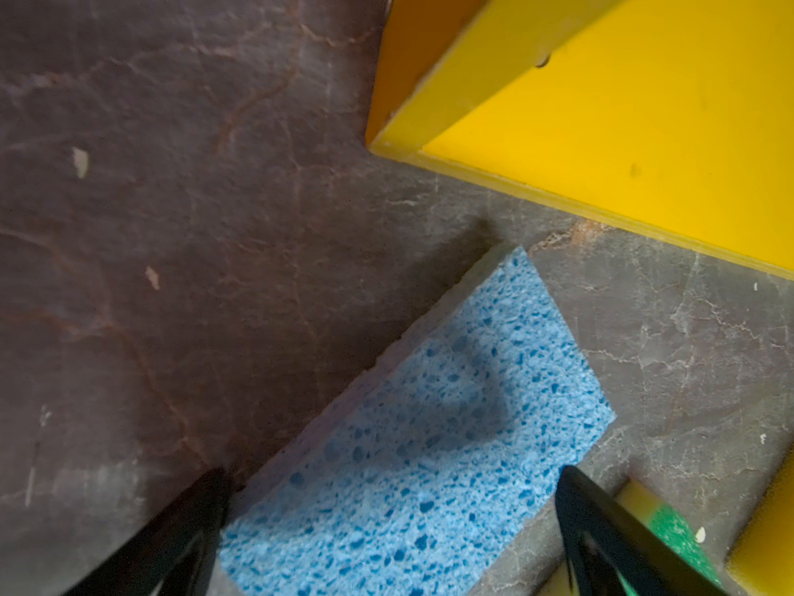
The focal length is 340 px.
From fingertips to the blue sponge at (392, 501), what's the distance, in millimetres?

9 mm.

